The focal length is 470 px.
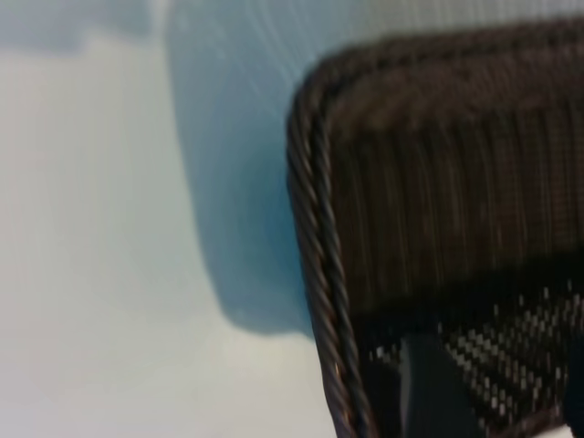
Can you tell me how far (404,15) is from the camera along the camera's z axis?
0.226 m

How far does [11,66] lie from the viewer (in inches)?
6.55

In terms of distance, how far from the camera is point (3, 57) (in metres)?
0.165

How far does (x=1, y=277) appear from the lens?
0.575 ft
